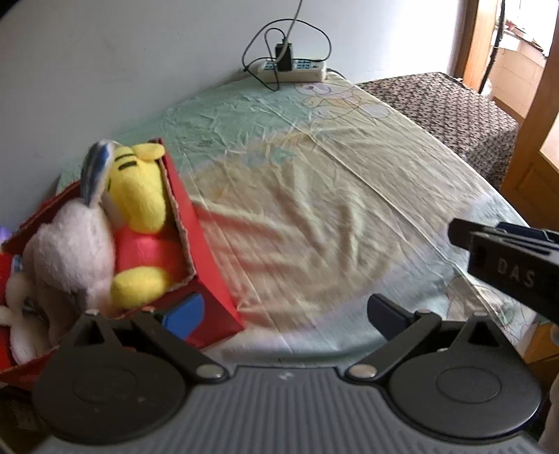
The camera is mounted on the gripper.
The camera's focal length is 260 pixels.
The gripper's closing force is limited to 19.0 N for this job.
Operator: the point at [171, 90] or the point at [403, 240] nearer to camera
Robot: point at [403, 240]
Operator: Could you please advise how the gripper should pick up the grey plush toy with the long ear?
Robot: Grip it gently around its soft body and lift slowly, rather than pulling on the ear.
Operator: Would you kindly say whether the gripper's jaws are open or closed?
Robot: They are open.
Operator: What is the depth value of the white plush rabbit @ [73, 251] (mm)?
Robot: 132
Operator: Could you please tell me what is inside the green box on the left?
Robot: The box is red; it holds plush toys.
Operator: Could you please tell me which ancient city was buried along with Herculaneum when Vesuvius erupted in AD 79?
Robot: Pompeii was buried by the same eruption.
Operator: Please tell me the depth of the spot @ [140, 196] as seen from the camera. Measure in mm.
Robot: 168
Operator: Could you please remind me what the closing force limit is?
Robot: The closing force is limited to 19.0 N.
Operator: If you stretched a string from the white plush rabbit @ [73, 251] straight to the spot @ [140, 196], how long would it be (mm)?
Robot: 66
